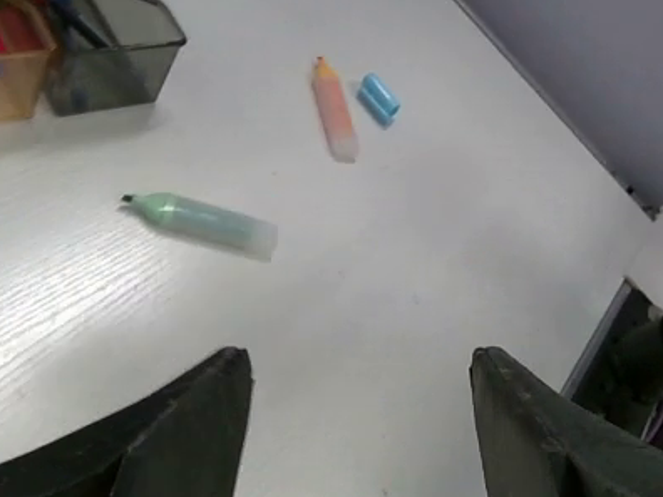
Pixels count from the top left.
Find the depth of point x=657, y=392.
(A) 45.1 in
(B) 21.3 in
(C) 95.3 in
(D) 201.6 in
B
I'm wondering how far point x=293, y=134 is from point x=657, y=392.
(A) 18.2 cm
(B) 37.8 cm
B
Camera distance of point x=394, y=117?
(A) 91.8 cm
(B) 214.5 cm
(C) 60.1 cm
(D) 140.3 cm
C
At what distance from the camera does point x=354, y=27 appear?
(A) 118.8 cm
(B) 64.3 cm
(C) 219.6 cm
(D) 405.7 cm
B
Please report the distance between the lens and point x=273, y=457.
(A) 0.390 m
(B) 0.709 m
A
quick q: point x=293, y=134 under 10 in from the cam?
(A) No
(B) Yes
A
